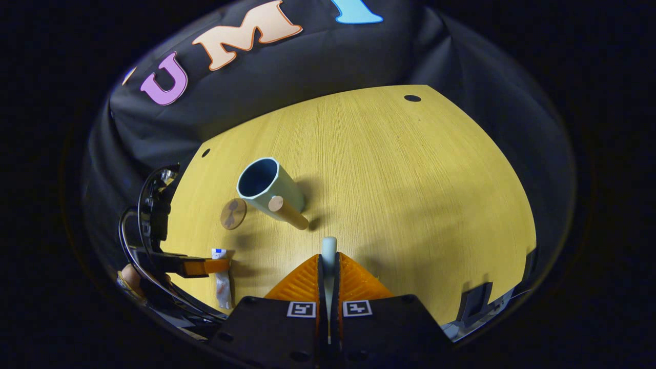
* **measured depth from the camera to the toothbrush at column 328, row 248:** 138 mm
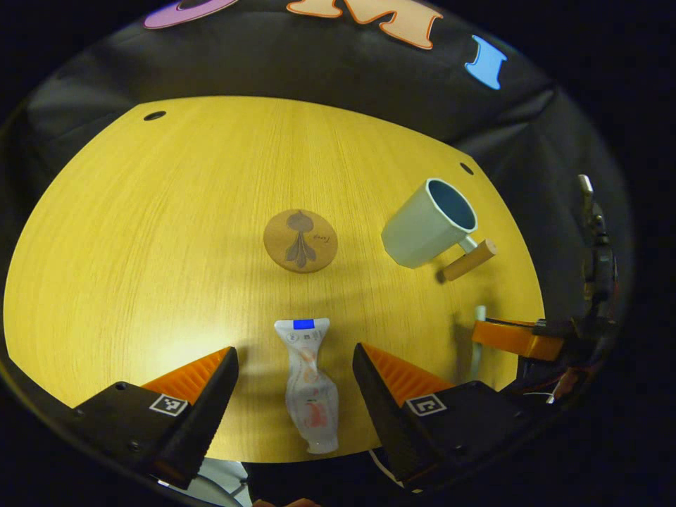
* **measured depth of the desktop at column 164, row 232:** 180 mm
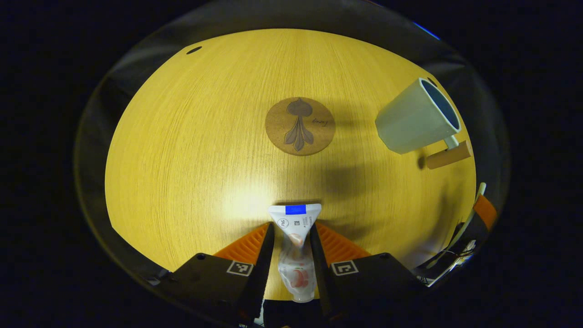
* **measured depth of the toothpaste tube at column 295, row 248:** 117 mm
